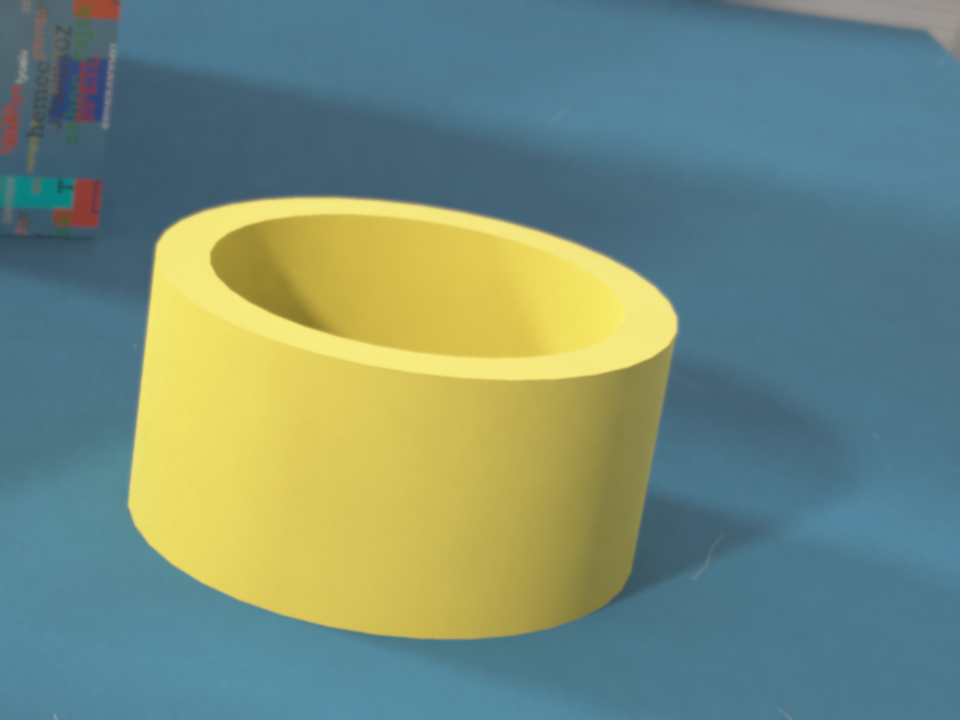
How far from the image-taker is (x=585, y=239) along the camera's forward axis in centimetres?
65.5

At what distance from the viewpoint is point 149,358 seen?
0.439 meters

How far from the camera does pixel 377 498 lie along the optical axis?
41.1 cm

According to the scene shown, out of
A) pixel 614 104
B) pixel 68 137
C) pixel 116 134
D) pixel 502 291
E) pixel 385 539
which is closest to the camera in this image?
pixel 385 539

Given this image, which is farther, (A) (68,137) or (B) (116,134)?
(B) (116,134)

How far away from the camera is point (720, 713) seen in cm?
41.1

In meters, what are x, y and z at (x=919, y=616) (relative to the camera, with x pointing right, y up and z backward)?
(0.082, -0.048, -0.460)

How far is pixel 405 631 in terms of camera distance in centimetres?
41.9

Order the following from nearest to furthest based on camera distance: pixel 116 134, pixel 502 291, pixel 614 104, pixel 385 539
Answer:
pixel 385 539 → pixel 502 291 → pixel 116 134 → pixel 614 104

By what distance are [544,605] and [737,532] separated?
6.9 cm

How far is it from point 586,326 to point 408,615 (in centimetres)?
7.8

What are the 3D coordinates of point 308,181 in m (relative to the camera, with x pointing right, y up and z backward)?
(-0.046, 0.048, -0.667)

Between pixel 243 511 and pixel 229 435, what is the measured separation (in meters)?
0.013

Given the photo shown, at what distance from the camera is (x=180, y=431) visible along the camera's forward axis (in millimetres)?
426

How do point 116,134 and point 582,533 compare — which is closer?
point 582,533

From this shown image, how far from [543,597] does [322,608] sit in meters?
0.039

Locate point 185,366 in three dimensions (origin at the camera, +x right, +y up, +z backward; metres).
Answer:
(-0.051, -0.001, -0.423)

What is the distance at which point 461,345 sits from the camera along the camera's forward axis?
1.608 feet

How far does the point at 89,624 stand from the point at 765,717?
4.47 inches

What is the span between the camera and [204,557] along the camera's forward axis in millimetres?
426

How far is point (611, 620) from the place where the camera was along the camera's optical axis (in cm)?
43.8

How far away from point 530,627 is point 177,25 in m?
0.430
